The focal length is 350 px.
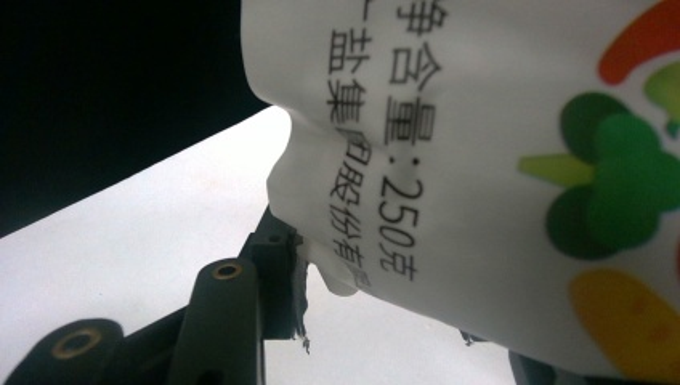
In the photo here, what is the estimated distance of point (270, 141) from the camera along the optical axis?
407mm

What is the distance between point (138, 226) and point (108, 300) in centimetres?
7.6

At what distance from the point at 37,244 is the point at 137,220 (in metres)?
0.069

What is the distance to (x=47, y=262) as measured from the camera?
0.818 feet

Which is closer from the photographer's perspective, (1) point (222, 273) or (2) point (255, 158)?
(1) point (222, 273)

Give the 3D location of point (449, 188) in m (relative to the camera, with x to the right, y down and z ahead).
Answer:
(0.018, -0.001, 0.056)

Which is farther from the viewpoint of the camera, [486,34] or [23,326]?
[23,326]

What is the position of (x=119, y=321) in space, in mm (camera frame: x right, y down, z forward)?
(-130, 76, 206)

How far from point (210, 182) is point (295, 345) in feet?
0.661

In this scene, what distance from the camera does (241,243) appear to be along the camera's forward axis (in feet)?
0.857

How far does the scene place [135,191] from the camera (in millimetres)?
325

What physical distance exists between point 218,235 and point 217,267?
0.204 meters

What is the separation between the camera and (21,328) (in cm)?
20.4

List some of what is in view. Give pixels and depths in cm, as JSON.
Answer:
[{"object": "printed bag", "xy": [483, 161], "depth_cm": 5.3}]

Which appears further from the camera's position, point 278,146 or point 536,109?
point 278,146

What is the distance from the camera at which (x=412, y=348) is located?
18.5 centimetres

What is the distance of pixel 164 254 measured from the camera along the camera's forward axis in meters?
0.253

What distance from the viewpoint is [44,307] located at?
216 millimetres
